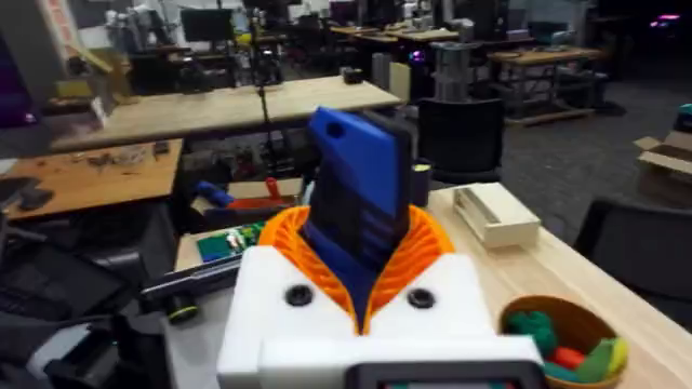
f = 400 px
The bucket at pixel x=562, y=340 lies at roughly 0.5 meters from the camera.
As the crow flies, the surface at x=107, y=48 to the bucket at pixel x=562, y=340 is 4.3 meters.
Out of the surface at x=456, y=64 and the surface at x=446, y=160, the one further from the camera is the surface at x=456, y=64.
